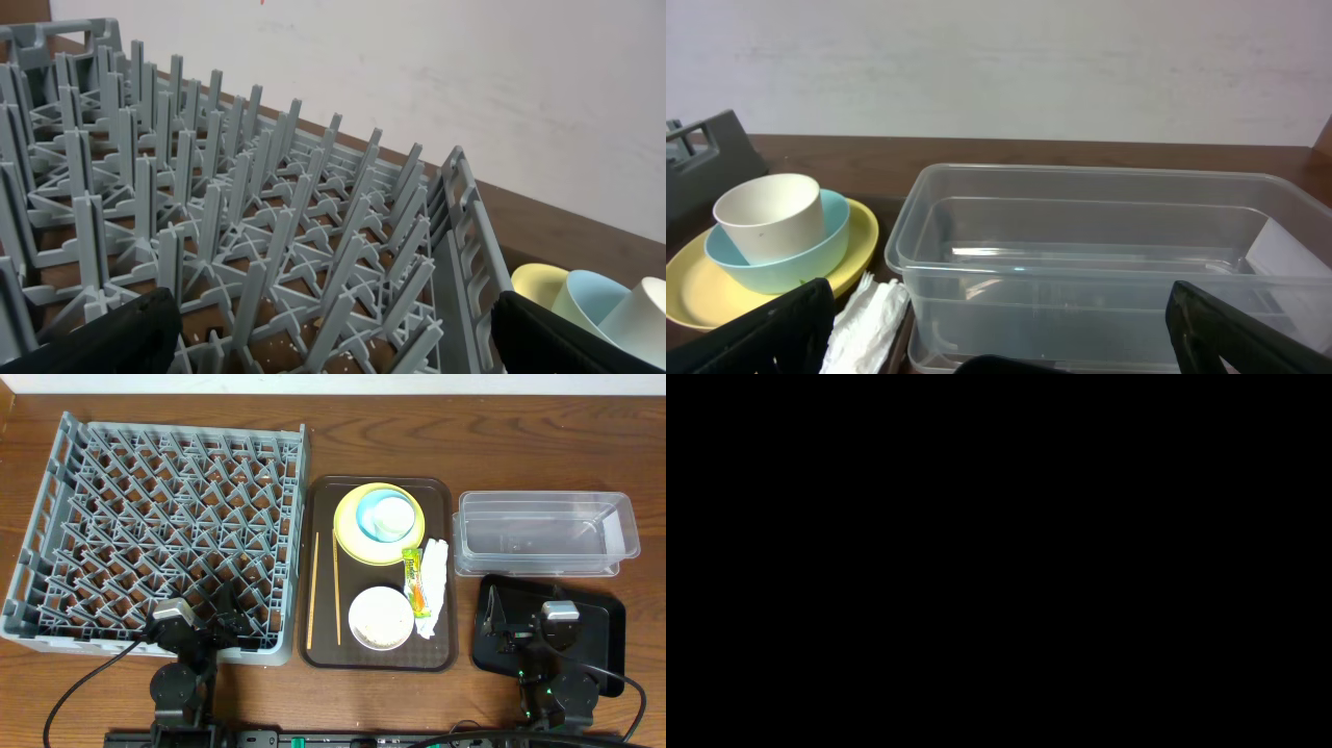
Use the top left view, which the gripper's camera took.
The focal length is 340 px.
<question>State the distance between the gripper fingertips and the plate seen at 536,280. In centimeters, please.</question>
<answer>About 38.0 cm.</answer>
